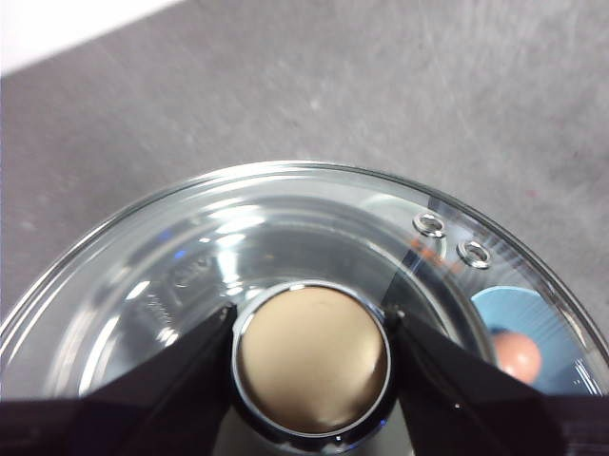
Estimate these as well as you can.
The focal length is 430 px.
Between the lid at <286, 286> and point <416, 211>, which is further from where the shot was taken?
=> Point <416, 211>, I'd say.
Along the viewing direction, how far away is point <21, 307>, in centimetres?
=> Around 16.3 centimetres.
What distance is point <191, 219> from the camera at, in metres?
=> About 0.196 metres.
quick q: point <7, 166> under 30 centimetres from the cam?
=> no
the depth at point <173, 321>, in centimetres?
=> Close to 18.7 centimetres.
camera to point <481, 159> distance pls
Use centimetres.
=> I'd say 48.4 centimetres.
